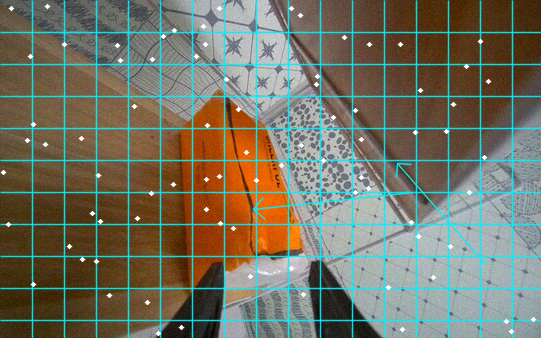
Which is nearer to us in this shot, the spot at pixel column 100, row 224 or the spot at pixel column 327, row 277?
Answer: spot at pixel column 327, row 277
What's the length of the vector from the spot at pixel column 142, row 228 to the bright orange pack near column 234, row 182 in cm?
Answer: 6.7
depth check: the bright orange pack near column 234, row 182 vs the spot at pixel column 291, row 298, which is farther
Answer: spot at pixel column 291, row 298
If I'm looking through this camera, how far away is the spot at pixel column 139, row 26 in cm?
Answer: 31.9
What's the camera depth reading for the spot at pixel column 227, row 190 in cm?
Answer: 13.6
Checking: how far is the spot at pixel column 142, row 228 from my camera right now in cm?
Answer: 12.7
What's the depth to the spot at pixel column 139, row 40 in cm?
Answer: 33.5
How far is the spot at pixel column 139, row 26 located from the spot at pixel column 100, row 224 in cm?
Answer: 34.8
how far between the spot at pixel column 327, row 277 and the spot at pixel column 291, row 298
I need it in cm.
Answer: 53.0
